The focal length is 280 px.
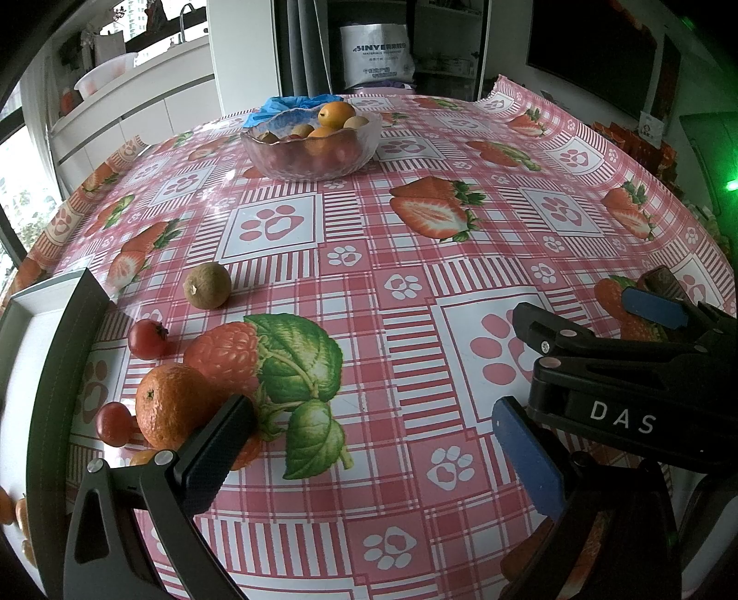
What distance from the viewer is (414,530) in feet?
0.280

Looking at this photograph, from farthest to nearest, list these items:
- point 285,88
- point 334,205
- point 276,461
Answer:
point 285,88, point 334,205, point 276,461

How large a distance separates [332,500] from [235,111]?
1359mm

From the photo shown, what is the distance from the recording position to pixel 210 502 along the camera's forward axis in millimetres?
65

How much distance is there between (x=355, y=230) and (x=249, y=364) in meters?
0.109

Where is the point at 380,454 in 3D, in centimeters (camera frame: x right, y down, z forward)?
(0.3, 5.5, 10.4)

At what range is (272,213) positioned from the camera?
7.79 inches

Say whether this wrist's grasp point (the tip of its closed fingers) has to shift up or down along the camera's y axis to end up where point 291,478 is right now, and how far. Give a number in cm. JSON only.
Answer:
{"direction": "down", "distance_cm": 3.0}

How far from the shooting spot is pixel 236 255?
0.172 metres

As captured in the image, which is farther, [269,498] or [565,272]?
[565,272]

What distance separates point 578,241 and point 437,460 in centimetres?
21.0

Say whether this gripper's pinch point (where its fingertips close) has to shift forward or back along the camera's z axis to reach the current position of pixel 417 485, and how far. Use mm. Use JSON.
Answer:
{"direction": "back", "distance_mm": 34}

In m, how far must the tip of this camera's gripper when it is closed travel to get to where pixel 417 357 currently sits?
0.026

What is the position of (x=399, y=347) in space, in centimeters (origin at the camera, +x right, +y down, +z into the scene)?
(1.3, 1.5, 13.3)

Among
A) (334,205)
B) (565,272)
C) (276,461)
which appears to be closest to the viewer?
(276,461)

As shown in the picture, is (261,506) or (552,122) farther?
(552,122)

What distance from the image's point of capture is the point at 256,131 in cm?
21.3

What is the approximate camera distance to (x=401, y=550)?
80mm

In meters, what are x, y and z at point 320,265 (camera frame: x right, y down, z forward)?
(-0.030, -0.030, 0.164)

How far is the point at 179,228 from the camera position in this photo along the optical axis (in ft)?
0.641

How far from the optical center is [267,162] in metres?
0.194

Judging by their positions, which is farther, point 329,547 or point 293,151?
point 293,151

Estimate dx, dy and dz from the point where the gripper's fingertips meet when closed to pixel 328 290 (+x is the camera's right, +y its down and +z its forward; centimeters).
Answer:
(-2.3, -4.8, 2.2)

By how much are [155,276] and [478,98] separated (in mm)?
1918

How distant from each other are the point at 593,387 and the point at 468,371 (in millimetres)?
66

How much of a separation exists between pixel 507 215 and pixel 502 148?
0.587ft

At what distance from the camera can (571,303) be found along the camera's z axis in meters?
0.149
